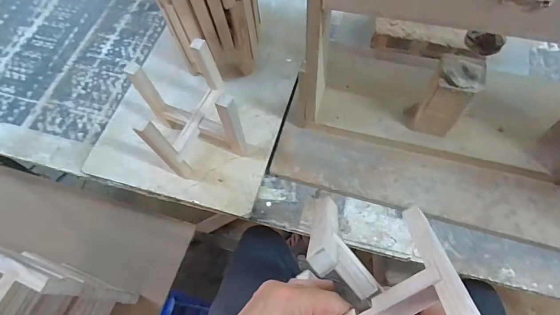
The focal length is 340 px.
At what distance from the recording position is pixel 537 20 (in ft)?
1.002

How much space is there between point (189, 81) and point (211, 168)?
18.8 cm

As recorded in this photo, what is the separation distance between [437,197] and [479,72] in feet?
0.615

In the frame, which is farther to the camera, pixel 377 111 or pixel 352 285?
pixel 377 111

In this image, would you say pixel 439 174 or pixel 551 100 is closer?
pixel 439 174

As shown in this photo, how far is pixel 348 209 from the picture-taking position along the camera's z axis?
0.526 meters

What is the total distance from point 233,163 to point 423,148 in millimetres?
306

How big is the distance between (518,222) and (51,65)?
0.863 meters

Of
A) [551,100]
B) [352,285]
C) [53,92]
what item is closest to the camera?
[352,285]

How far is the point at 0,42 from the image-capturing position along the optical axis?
2.293ft

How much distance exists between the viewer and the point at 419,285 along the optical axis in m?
0.268

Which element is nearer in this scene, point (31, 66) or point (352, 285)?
point (352, 285)

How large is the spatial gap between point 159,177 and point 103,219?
0.994 ft

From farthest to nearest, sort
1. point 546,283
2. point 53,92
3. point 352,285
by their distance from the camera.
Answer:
point 53,92
point 546,283
point 352,285

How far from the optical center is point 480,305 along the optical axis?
1.906 feet

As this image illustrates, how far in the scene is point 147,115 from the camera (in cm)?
59.1

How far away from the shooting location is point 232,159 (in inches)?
22.02

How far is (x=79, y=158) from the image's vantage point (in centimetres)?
57.9

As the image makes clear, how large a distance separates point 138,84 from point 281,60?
0.904 ft

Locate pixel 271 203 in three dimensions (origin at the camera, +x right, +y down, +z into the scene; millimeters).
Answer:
(-13, 72, 533)

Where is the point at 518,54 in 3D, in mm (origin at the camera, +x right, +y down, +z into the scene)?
(443, -191, 629)

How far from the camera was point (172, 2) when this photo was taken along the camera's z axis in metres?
0.477

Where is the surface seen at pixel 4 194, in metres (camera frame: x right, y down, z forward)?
(-0.644, 0.087, 0.792)
